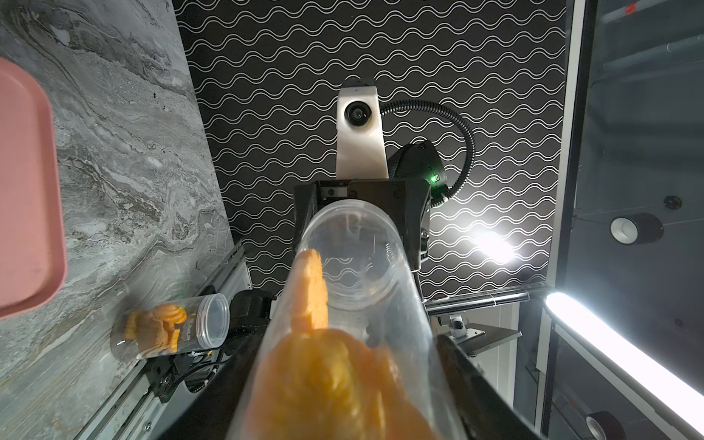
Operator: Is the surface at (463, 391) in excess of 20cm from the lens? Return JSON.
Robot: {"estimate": false}
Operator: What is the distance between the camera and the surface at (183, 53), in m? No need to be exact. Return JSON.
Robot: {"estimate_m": 0.54}
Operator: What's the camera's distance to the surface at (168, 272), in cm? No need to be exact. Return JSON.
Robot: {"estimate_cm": 43}
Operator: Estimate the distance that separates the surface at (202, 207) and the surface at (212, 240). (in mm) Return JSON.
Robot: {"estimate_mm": 75}
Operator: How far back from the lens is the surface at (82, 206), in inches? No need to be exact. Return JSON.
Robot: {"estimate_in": 12}
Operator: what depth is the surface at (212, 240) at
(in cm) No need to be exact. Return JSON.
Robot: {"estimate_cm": 59}
